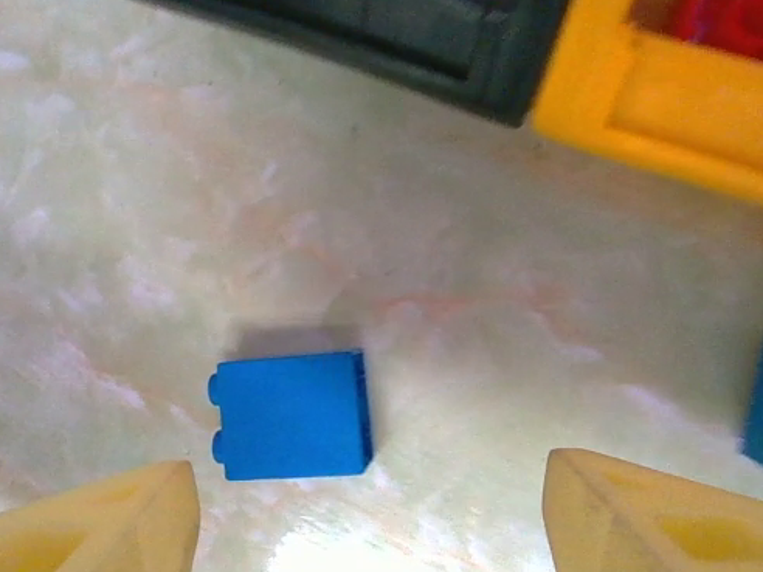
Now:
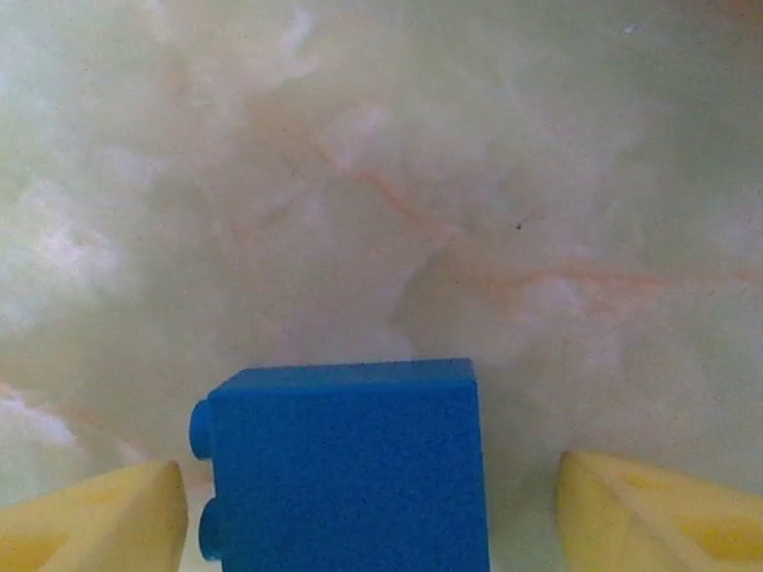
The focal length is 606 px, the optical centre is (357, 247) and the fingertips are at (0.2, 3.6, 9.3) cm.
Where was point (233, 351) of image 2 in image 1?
[233, 348]
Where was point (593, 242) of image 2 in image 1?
[426, 281]
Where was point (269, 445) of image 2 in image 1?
[248, 394]
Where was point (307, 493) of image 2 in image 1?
[269, 420]
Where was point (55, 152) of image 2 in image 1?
[137, 240]
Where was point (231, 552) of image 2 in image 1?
[229, 455]
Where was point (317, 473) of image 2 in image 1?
[273, 408]
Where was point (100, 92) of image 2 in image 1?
[162, 206]
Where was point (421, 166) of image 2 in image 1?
[334, 243]
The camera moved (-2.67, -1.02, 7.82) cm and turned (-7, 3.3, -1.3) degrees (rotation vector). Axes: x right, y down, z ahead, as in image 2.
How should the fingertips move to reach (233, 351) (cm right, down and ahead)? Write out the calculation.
In image 1: (233, 348)
Lens distortion: small
With the camera's turn undone = (233, 348) rotated by (7, -3.3, 1.3) degrees = (196, 271)
Disparity in y = 271 - 351 = -80 px
Pixels from centre = 271 - 247 = 24 px
Depth = (focal length * move down - pixels from centre * move ahead) / disparity = (606 * (-1.02) - 24 * 7.82) / (-80) = (-618.12 - 187.68) / (-80) = -805.8 / (-80) = 10.1 cm
Right of the camera = (x - centre x) * depth / focal length = (233 - 357) * 10.1 / 606 = -2.1 cm
Down from the camera = (y - centre y) * depth / focal length = (351 - 247) * 10.1 / 606 = 1.7 cm
Offset = (right, down, depth) - fingertips = (-2.1, 1.7, 10.1) - (0.2, 3.6, 9.3) = (-2.3, -1.9, 0.8) cm
If I closed now, would that point be between the fingertips? no
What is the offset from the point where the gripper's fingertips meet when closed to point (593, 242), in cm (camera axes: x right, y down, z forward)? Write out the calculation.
In image 1: (426, 281)
Lens distortion: small
With the camera's turn undone = (426, 281) rotated by (7, -3.3, 1.3) degrees = (391, 208)
Disparity in x = 391 - 593 = -202 px
Pixels from centre = 391 - 357 = 34 px
Depth = (focal length * move right - pixels from centre * move ahead) / disparity = (606 * (-2.67) - 34 * 7.82) / (-202) = (-1618.02 - 265.88) / (-202) = -1883.9 / (-202) = 9.3 cm
Right of the camera = (x - centre x) * depth / focal length = (593 - 357) * 9.3 / 606 = 3.6 cm
Down from the camera = (y - centre y) * depth / focal length = (242 - 247) * 9.3 / 606 = -0.1 cm
Offset = (right, down, depth) - fingertips = (3.6, -0.1, 9.3) - (0.2, 3.6, 9.3) = (3.4, -3.7, 0.0) cm
If I closed now, would that point be between the fingertips? no
